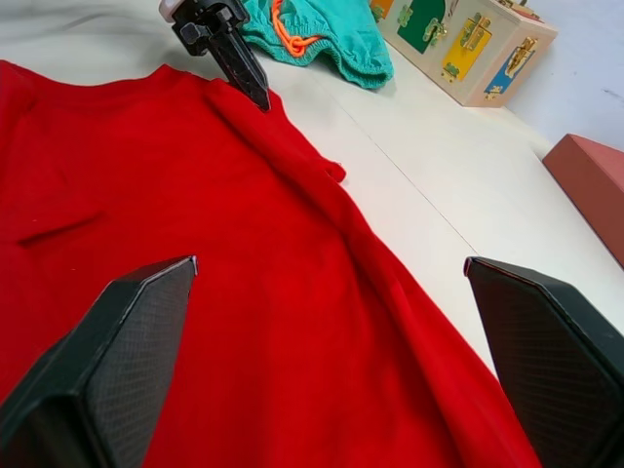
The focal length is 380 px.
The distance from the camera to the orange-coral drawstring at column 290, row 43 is 465 millimetres.
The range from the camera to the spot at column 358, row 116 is 443 millimetres.
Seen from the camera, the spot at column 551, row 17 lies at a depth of 604 millimetres.
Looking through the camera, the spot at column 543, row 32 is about 579 millimetres away.
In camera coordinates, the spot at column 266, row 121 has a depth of 332 millimetres.
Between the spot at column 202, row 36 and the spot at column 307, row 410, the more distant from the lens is the spot at column 202, row 36.
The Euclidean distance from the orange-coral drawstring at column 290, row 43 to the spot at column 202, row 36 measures 167 millimetres.
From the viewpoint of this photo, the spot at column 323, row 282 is 245 millimetres away.
